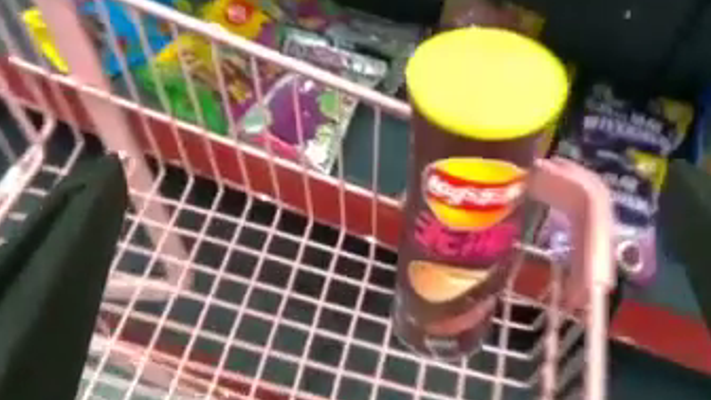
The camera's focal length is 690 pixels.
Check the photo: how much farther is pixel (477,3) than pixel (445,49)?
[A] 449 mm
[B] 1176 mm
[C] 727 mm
[A] 449 mm

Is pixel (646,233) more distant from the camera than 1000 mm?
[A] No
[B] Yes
[A] No

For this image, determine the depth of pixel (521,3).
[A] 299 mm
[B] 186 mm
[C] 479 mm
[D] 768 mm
[D] 768 mm

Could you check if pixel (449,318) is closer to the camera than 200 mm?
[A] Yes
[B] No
[B] No

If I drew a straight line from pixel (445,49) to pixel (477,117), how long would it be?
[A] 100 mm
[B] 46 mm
[B] 46 mm

